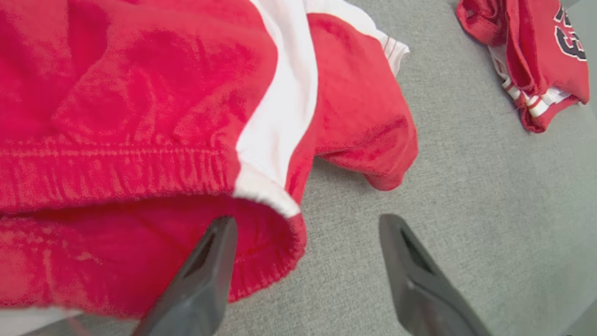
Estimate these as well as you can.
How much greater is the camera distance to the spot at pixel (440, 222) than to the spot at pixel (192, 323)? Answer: 148 mm
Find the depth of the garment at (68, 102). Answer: 87 mm
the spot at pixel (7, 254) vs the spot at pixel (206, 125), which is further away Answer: the spot at pixel (206, 125)
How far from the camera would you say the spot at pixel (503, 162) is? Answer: 281 mm
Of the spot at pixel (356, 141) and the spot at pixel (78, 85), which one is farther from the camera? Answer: the spot at pixel (356, 141)
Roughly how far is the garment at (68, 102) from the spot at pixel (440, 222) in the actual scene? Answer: 202 mm
